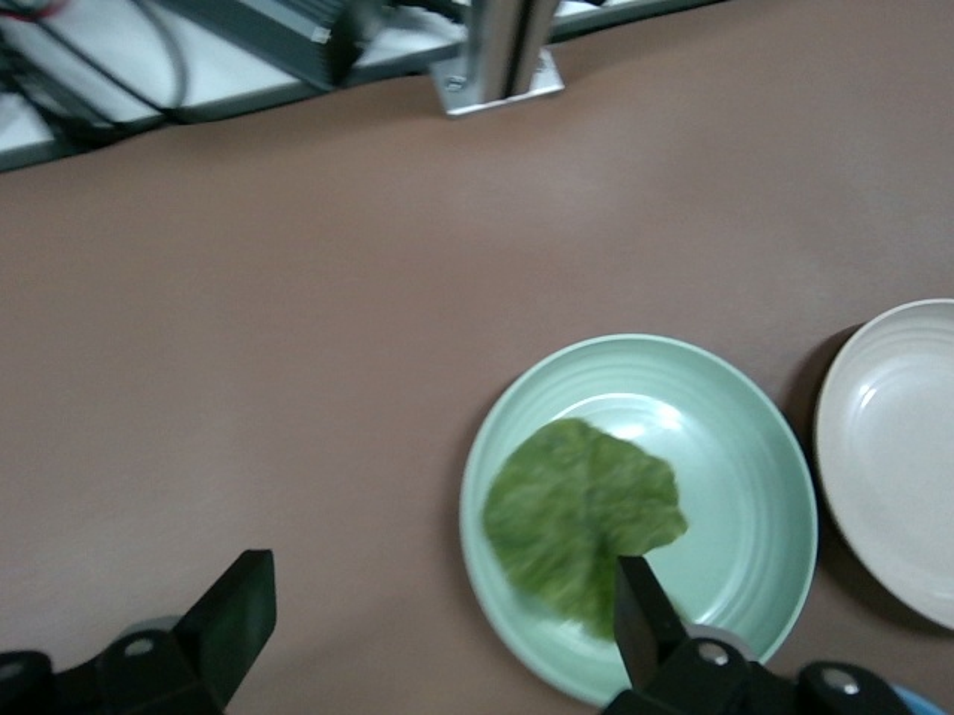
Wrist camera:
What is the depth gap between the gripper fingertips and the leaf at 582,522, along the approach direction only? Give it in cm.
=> 15.7 cm
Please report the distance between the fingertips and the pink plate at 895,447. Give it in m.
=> 0.334 m
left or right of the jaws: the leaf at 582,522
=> right
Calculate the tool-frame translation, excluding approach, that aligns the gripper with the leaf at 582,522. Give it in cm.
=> 6.6 cm to the right; 4.0 cm down
